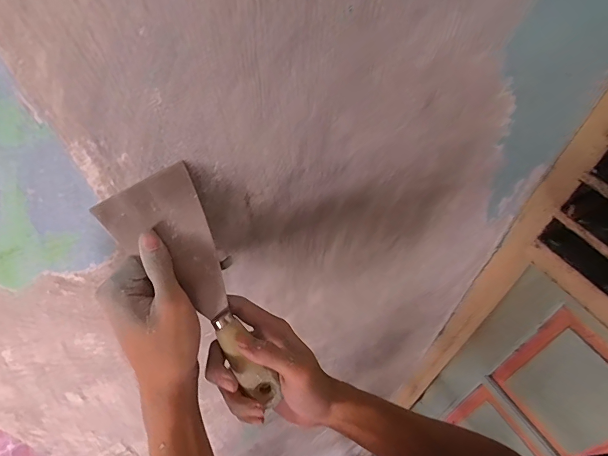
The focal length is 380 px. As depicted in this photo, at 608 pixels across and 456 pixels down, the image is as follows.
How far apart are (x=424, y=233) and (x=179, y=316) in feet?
1.372

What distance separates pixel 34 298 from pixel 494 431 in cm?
130.2

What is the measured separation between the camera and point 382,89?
0.331 m

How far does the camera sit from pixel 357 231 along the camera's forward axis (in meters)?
0.480

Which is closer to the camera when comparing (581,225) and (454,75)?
(454,75)

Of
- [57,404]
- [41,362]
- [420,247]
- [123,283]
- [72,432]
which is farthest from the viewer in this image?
[420,247]

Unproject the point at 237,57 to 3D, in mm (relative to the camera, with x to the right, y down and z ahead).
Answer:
(-44, -113, 252)

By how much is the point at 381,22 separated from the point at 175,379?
0.985 feet

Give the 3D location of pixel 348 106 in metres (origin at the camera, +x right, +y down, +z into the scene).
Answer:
(0.039, -0.105, 0.328)

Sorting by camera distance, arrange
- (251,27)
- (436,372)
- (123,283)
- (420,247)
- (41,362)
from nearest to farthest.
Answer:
1. (251,27)
2. (123,283)
3. (41,362)
4. (420,247)
5. (436,372)

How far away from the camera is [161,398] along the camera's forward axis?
0.872ft

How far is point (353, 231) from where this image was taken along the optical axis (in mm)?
473

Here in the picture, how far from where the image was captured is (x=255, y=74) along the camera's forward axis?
0.875ft

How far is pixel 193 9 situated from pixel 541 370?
1085 millimetres

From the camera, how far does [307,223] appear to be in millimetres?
414

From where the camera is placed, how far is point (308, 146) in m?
0.337

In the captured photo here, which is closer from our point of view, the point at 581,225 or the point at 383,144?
the point at 383,144

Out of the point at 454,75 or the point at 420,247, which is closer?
the point at 454,75

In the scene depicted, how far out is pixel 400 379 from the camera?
1.328 metres

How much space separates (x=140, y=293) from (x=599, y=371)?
3.207 feet

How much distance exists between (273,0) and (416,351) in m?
1.129

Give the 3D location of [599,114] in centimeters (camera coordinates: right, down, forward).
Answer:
(44.4, -17.1, 56.5)

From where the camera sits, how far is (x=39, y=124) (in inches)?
8.68
